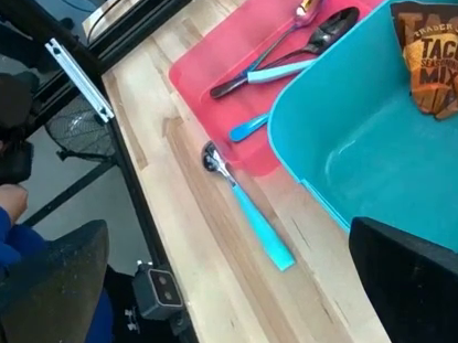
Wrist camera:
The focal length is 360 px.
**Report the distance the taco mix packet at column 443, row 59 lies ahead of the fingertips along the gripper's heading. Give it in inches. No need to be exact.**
about 9 inches

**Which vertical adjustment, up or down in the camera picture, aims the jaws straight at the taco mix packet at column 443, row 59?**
up

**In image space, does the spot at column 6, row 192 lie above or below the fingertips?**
above

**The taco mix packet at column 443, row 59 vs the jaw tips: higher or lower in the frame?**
higher

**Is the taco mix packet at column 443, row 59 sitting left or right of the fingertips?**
right

